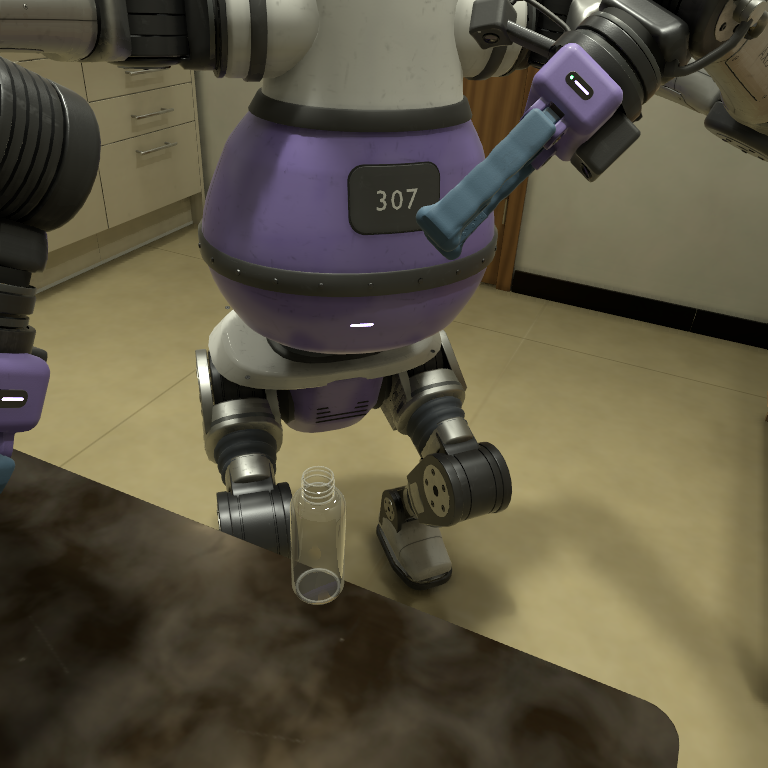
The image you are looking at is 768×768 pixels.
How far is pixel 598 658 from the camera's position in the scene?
127.1cm

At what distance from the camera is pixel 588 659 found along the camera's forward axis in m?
1.268

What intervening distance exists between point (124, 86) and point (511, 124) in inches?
53.15

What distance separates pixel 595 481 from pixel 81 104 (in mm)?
1576

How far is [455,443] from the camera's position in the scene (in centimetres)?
118.5

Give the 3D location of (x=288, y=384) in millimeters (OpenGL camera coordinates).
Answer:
(-152, -1, -1112)

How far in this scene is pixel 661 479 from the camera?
5.643 ft

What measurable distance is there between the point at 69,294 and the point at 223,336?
153.9 cm

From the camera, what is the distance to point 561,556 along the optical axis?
1482mm

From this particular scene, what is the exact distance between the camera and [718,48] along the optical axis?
0.417 m

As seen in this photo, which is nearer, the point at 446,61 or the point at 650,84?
the point at 650,84

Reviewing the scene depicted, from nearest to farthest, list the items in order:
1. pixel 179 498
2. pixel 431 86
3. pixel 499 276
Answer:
pixel 431 86 → pixel 179 498 → pixel 499 276

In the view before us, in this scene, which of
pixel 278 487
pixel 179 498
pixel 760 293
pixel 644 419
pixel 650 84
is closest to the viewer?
pixel 650 84

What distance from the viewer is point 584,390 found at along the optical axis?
2055 mm

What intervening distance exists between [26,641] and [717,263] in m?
2.358

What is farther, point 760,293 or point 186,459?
point 760,293

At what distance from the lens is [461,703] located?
1.175 feet

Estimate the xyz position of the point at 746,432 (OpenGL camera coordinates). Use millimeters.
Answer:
(991, -133, -1912)

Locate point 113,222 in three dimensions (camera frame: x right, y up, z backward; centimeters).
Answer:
(-99.2, 59.3, -256.6)

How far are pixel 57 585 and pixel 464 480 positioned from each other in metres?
0.794

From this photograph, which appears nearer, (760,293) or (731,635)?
(731,635)

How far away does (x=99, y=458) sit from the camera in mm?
1680

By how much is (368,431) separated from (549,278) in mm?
1082
